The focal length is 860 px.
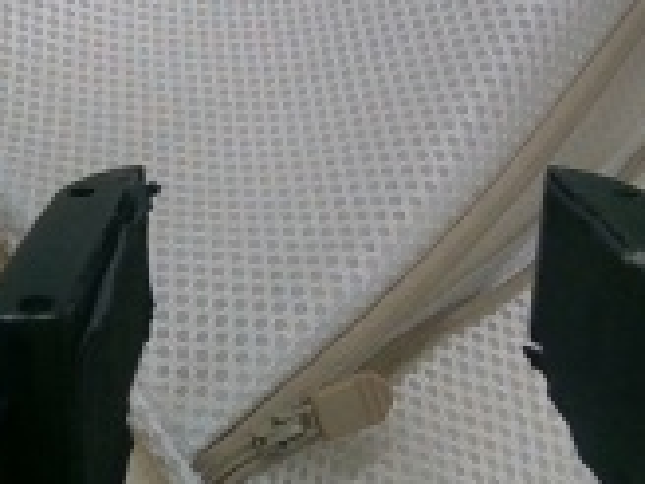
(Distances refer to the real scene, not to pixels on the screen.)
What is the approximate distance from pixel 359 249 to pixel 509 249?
0.043 meters

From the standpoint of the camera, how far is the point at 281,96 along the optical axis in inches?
8.67

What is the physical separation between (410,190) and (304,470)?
0.217ft

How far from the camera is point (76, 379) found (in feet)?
0.237

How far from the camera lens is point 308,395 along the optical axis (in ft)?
0.599

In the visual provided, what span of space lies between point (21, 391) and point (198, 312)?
119 millimetres

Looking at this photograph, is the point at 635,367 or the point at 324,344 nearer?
the point at 635,367

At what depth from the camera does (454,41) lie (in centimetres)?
21.5

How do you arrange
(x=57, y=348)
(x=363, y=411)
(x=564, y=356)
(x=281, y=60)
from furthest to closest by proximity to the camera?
(x=281, y=60) > (x=363, y=411) > (x=564, y=356) > (x=57, y=348)

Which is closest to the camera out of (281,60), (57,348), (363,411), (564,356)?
(57,348)

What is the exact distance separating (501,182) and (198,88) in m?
0.081

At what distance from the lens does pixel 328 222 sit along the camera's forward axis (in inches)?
7.83

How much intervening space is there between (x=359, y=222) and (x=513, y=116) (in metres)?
0.047

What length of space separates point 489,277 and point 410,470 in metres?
0.051

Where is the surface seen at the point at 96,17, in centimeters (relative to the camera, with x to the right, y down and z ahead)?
(-6.2, -6.1, 22.7)

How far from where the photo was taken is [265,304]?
0.190 m

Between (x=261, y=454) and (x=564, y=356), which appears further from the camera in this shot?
(x=261, y=454)

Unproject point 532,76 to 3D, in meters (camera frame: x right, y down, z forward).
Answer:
(0.051, -0.041, 0.210)

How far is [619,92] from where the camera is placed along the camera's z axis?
0.244 m

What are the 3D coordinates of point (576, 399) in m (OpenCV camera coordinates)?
(0.027, 0.017, 0.095)

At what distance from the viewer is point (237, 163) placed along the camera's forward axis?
21.1 centimetres

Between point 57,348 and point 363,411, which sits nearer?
point 57,348

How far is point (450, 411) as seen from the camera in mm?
193
